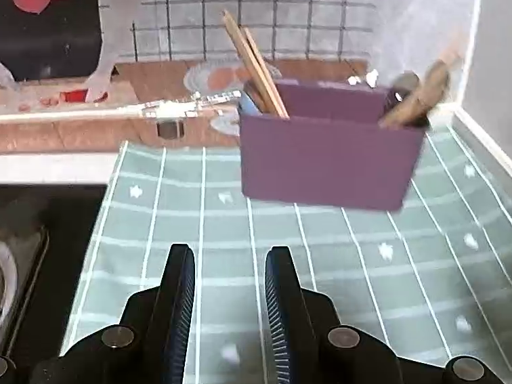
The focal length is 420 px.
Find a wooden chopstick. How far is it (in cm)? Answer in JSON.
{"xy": [249, 61], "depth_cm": 44.5}
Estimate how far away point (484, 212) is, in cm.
39.5
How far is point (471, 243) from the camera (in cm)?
37.1
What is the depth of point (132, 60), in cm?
48.2
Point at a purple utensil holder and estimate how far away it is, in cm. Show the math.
Position in the image: (332, 156)
Edge pixels: (240, 137), (420, 151)
Size in the image = √((420 - 240)² + (151 - 137)²) = 181 px
Physical size ≈ 17.9 cm
Depth = focal length × physical size / size in the image = 420 × 17.9 / 181 = 41.5 cm
